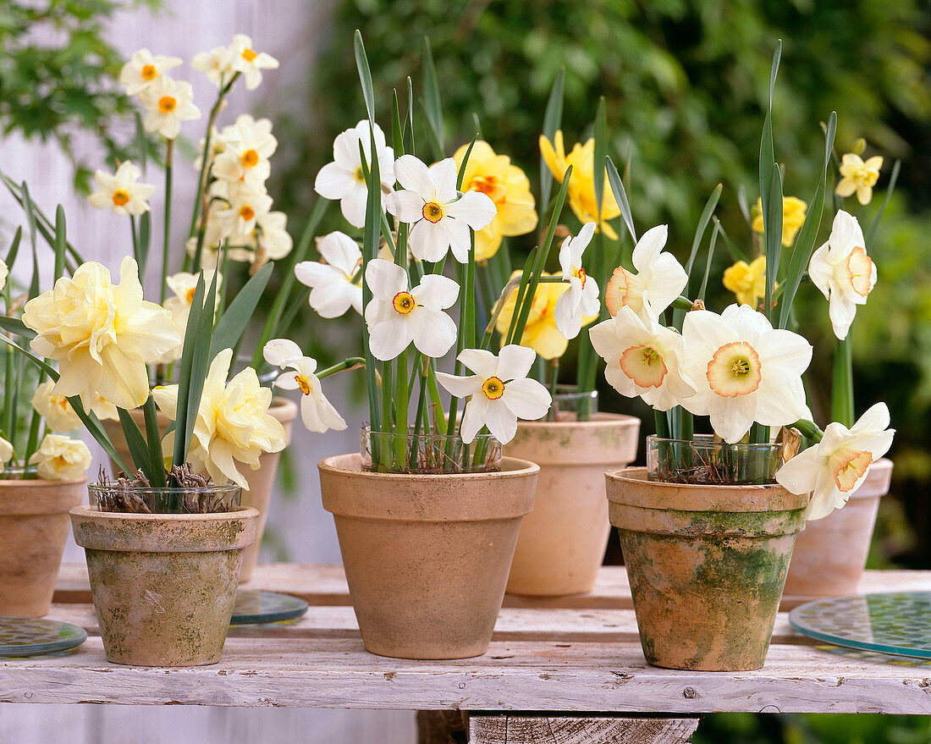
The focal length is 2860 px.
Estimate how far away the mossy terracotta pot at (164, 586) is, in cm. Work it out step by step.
Edge pixels: (72, 527), (256, 527)
True span ~ 11.9 cm
Span in the image = 256 - 72 = 184 px
Distance = focal length * true span / span in the image = 2860 * 11.9 / 184 = 185.0 cm
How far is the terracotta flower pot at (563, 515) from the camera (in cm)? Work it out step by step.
Edge pixels: (571, 421), (571, 594)
True span ~ 12.6 cm
Span in the image = 594 - 421 = 173 px
Distance = focal length * true span / span in the image = 2860 * 12.6 / 173 = 208.3 cm
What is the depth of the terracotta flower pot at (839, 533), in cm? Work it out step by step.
Edge pixels: (878, 459), (836, 595)
True span ~ 10.5 cm
Span in the image = sqrt((878 - 836)**2 + (595 - 459)**2) = 142 px
Distance = focal length * true span / span in the image = 2860 * 10.5 / 142 = 211.5 cm
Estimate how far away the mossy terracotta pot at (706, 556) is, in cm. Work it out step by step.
Edge pixels: (609, 518), (805, 518)
True span ~ 12.8 cm
Span in the image = 805 - 609 = 196 px
Distance = focal length * true span / span in the image = 2860 * 12.8 / 196 = 186.8 cm
